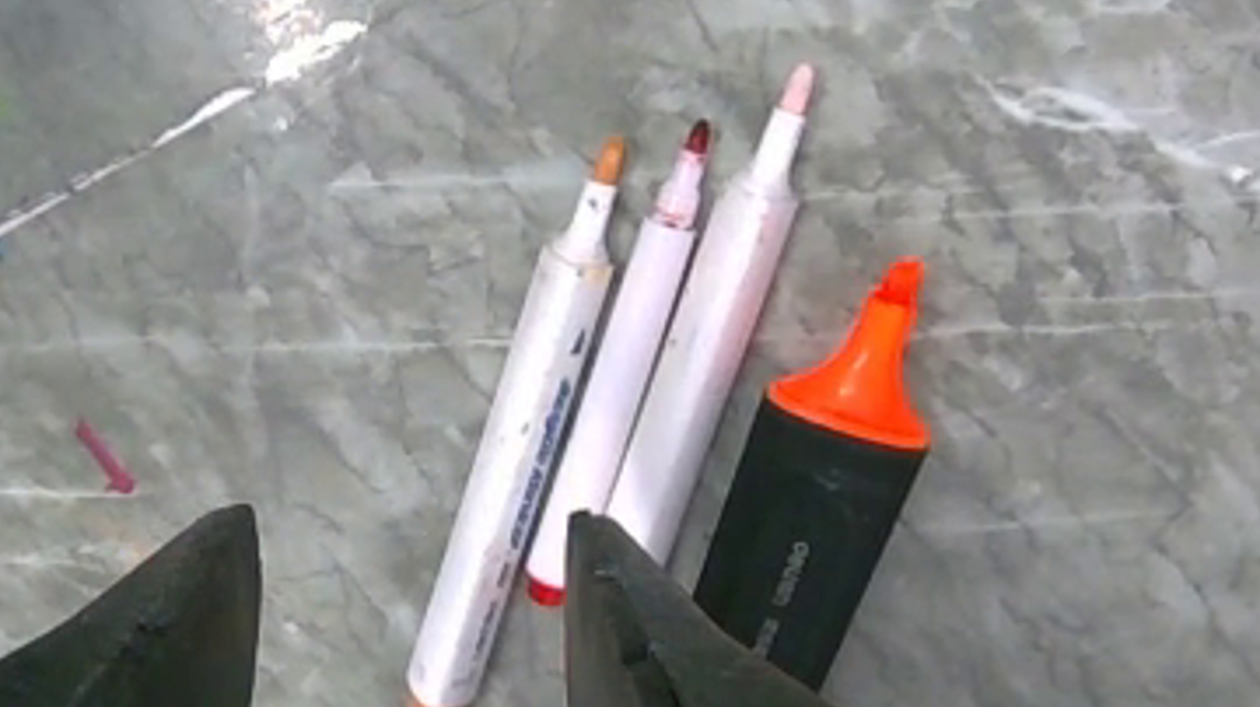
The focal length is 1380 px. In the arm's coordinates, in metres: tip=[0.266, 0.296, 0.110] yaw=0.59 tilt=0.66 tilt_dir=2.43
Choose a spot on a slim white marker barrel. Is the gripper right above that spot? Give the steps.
Slim white marker barrel: at (540, 383)
Going straight down, the gripper lands at: (530, 362)
Error right in the picture ≈ 0.001 m
Error up in the picture ≈ -0.003 m
Picture right, in the arm's axes = (cos(yaw), sin(yaw)) = (cos(0.59), sin(0.59)) = (0.831, 0.556)
Picture up, in the arm's axes = (-sin(yaw), cos(yaw)) = (-0.556, 0.831)
Move = error right × picture right + error up × picture up = 0.001 × (0.831, 0.556) + (-0.003) × (-0.556, 0.831) = (0.002, -0.002) m
Goal = tip + move = (0.266, 0.296) + (0.002, -0.002) = (0.268, 0.294) m
Distance to move = √(0.002² + (-0.002)²) = 0.003 m
Lined up (within 0.02 m)? 0.003 < 0.02, so yes
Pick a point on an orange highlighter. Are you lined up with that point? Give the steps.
Orange highlighter: at (834, 449)
Going straight down, the gripper lands at: (530, 362)
Error right in the picture ≈ 0.050 m
Error up in the picture ≈ -0.010 m
Picture right, in the arm's axes = (cos(yaw), sin(yaw)) = (cos(0.59), sin(0.59)) = (0.831, 0.556)
Picture up, in the arm's axes = (-sin(yaw), cos(yaw)) = (-0.556, 0.831)
Move = error right × picture right + error up × picture up = 0.050 × (0.831, 0.556) + (-0.010) × (-0.556, 0.831) = (0.047, 0.019) m
Goal = tip + move = (0.266, 0.296) + (0.047, 0.019) = (0.313, 0.315) m
Distance to move = √(0.047² + 0.019²) = 0.051 m
Lined up (within 0.02 m)? 0.051 ≥ 0.02, so no
